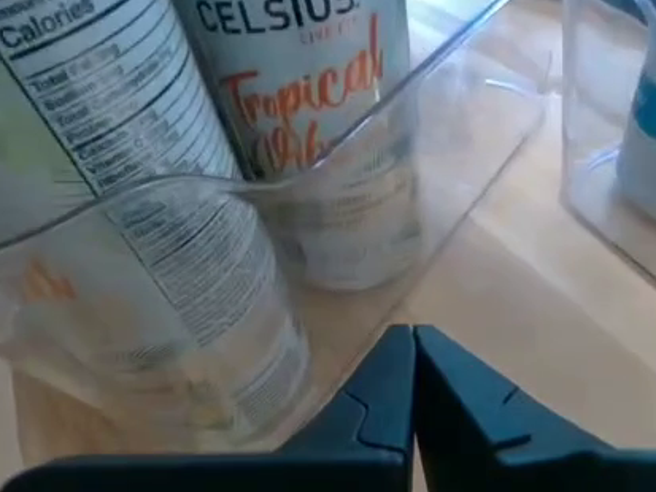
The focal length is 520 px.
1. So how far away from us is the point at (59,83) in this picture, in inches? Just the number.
3.3
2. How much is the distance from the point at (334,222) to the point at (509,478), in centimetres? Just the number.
11.7
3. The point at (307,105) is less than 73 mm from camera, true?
no
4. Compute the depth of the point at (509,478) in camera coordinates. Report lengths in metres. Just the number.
0.050
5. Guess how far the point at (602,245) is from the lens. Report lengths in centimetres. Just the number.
17.9
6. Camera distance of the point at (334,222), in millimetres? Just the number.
162
